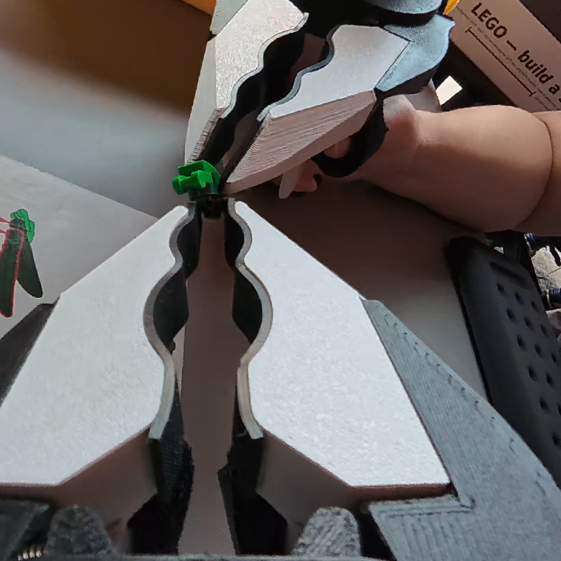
What's the z-distance of the spot at (x=416, y=374) from the camera? Report lengths in centimeters. Answer in a sentence. The depth is 8.5 centimeters.
What's the z-distance of the spot at (x=424, y=513) from the camera? Report lengths in centimeters. Answer in a sentence. The depth is 6.6 centimeters.
What's the z-distance of the spot at (x=33, y=401) from the camera? Report lengths in centimeters. Answer in a sentence. The depth is 7.3 centimeters.
What's the z-distance of the spot at (x=395, y=53) from the camera? Report lengths in centimeters. Answer in a sentence. The depth is 18.5 centimeters.
What's the z-distance of the spot at (x=274, y=83) from the camera? Report lengths in centimeters. Answer in a sentence. The depth is 19.7 centimeters.
What's the z-distance of the spot at (x=294, y=26) from the camera? Report lengths in centimeters. Answer in a sentence. The depth is 18.4 centimeters.
What distance separates the spot at (x=102, y=193) from the camera? Report lengths in centimeters. Tell me briefly. 20.5 centimeters or so.
